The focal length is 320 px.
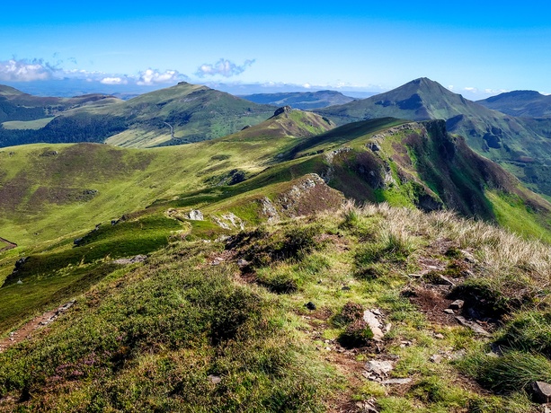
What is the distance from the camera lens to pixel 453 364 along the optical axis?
391 inches

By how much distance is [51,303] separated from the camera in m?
33.9

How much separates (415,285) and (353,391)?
7.44 m

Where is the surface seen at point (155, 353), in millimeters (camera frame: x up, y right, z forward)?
(-6170, -5005, 13291)

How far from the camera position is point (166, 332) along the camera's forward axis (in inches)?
559

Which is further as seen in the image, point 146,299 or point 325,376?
point 146,299

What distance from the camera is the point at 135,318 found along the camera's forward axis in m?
16.4

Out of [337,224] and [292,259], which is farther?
[337,224]

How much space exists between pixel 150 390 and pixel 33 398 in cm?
620

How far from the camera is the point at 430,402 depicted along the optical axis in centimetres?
848

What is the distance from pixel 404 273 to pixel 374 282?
5.46 ft

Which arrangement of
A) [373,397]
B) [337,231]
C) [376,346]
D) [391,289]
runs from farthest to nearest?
[337,231], [391,289], [376,346], [373,397]

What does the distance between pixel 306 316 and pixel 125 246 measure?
186ft

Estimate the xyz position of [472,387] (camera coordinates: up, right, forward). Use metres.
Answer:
(-5.01, 5.42, 8.87)

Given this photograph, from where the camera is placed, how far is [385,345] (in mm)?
11426

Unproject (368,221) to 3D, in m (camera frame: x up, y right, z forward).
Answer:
(-1.13, 6.78, 23.53)

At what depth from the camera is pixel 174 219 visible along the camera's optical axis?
244 ft

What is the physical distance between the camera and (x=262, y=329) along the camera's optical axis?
40.6 ft

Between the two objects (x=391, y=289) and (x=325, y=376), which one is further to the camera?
(x=391, y=289)

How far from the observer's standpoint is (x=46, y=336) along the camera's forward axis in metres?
19.0

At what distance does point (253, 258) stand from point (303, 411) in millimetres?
13219

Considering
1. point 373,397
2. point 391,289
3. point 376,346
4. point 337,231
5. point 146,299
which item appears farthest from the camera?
point 337,231

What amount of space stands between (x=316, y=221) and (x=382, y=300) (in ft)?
36.3
